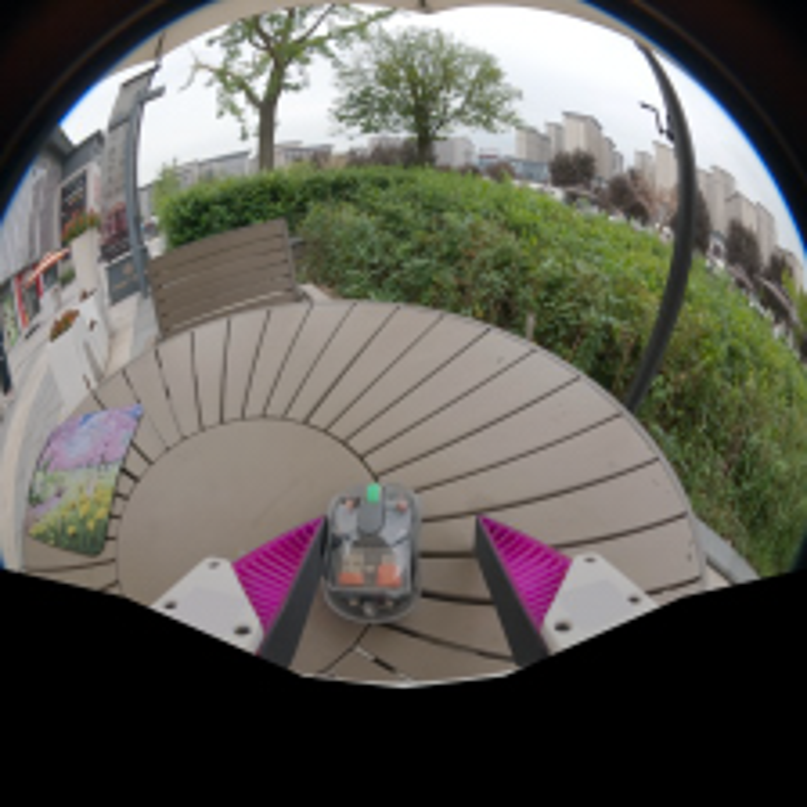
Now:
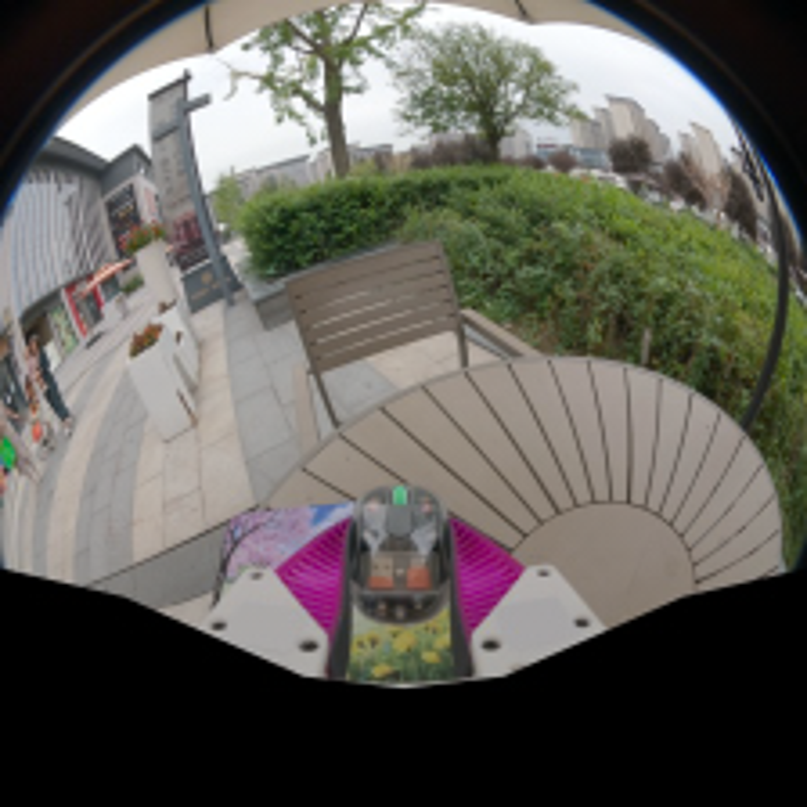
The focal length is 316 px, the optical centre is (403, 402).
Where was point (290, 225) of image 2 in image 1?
[201, 217]
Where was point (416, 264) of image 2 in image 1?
[259, 242]
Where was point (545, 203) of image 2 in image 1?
[446, 198]
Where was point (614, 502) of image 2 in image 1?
[285, 422]
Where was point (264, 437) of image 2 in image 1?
hidden
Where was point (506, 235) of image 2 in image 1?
[401, 229]
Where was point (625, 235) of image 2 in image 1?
[520, 226]
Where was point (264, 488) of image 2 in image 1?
hidden
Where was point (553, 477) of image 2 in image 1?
[236, 395]
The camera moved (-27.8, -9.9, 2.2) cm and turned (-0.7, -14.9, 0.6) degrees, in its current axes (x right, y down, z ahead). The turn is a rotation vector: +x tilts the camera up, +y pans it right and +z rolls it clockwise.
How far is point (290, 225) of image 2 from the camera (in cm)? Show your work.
In image 1: (201, 217)
Lens distortion: too large to triangulate
Depth ~ 265.9 cm
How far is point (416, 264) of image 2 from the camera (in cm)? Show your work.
In image 1: (259, 242)
Lens distortion: too large to triangulate
Depth ~ 91.3 cm
